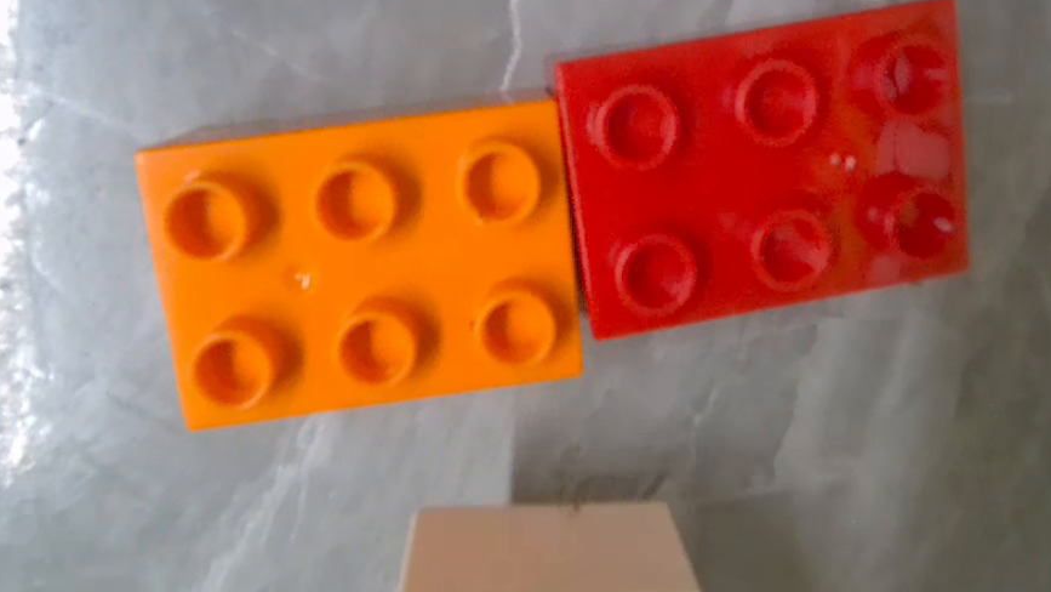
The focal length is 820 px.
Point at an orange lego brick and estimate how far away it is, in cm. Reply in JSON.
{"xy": [361, 251], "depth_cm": 9.4}
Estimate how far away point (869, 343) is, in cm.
12.3
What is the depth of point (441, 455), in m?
0.12
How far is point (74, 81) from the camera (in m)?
0.11
